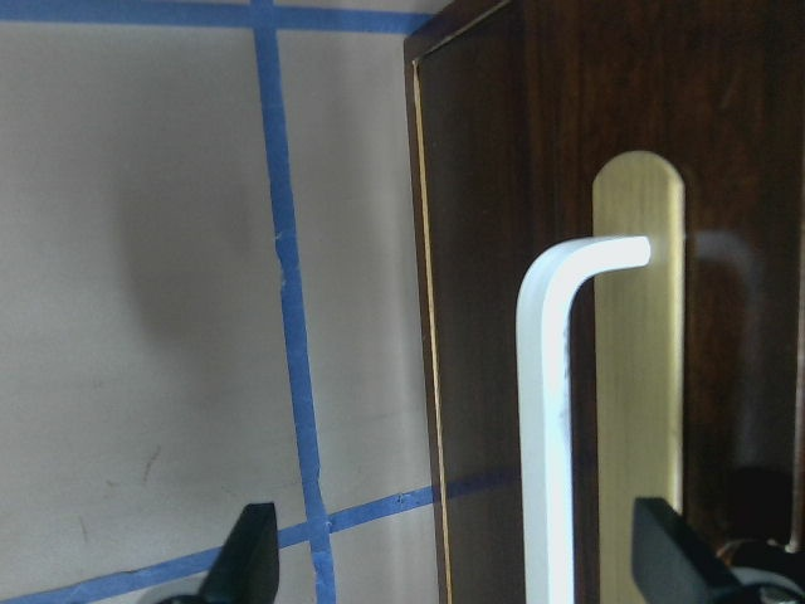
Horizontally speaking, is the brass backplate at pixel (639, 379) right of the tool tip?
yes

